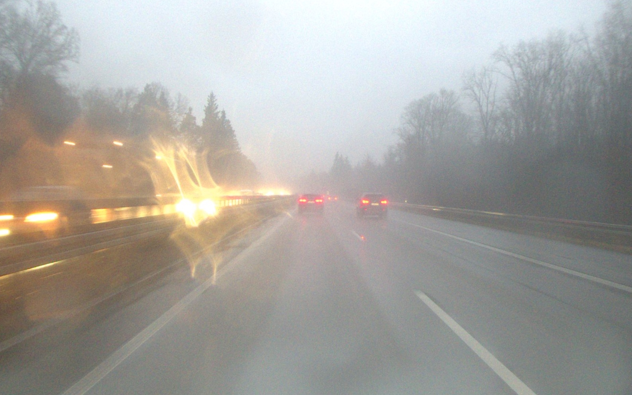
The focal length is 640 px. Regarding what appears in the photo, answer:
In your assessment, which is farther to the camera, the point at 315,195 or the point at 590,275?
the point at 315,195

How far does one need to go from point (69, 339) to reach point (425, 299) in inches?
196

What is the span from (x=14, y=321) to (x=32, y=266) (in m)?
1.33

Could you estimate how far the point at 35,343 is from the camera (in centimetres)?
637

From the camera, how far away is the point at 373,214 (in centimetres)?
4193

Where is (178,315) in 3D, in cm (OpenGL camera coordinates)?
(-174, -142, -817)

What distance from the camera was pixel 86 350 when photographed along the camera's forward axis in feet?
21.0

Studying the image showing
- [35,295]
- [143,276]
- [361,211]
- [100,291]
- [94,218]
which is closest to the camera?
[35,295]

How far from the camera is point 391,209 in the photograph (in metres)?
41.9

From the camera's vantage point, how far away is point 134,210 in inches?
563

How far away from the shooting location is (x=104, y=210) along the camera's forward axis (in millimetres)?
11549

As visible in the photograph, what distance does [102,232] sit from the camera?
1115 centimetres

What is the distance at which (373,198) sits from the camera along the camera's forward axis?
41.8 meters

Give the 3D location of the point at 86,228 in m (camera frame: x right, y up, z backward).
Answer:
(-3.66, -0.47, -10.29)

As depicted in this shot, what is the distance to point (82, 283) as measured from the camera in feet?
29.4

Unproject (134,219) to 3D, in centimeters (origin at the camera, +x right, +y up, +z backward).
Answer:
(-401, -47, -1429)

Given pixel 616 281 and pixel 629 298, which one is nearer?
pixel 629 298

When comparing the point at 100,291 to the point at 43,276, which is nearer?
the point at 43,276

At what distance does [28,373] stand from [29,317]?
1281 millimetres

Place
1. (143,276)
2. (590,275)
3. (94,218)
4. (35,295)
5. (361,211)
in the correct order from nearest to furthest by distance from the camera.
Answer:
(35,295)
(143,276)
(94,218)
(590,275)
(361,211)

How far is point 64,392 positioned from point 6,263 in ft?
10.1

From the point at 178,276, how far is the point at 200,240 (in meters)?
6.10

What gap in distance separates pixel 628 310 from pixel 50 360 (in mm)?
7455
